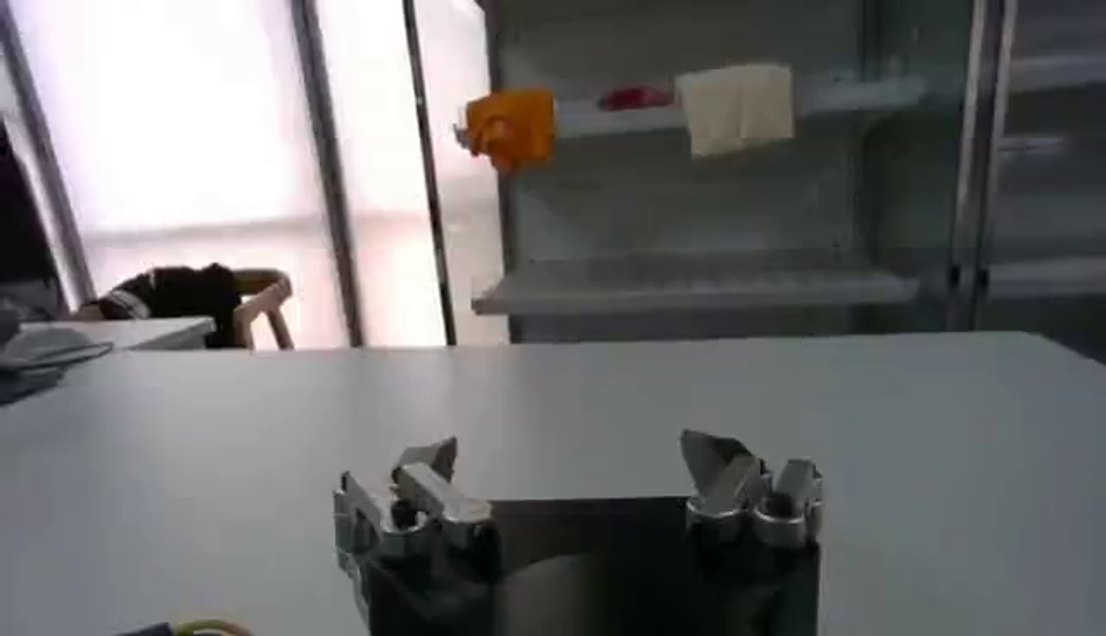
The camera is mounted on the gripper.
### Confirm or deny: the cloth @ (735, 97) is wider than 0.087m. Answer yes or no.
Yes.

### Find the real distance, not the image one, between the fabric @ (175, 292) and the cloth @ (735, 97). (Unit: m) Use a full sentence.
The fabric @ (175, 292) and the cloth @ (735, 97) are 1.76m apart.

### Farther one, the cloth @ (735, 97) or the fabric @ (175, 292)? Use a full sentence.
In this photo, of the cloth @ (735, 97) and the fabric @ (175, 292), the more distant one is the fabric.

